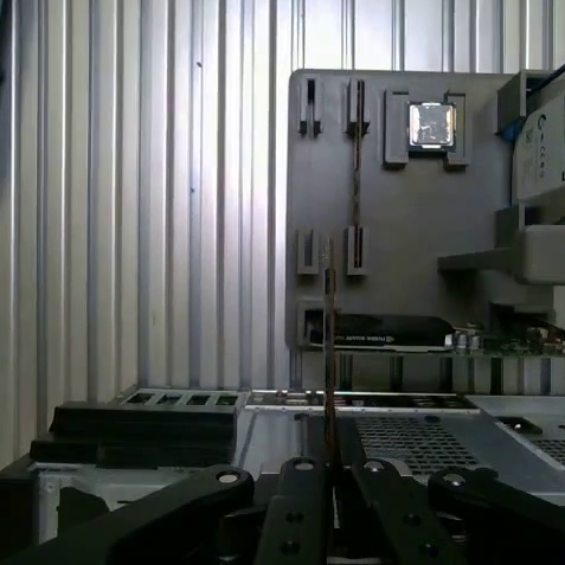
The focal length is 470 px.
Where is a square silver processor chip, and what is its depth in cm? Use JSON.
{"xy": [430, 119], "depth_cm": 34.3}
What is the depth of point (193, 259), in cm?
36.2
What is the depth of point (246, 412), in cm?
29.7
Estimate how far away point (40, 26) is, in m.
0.360
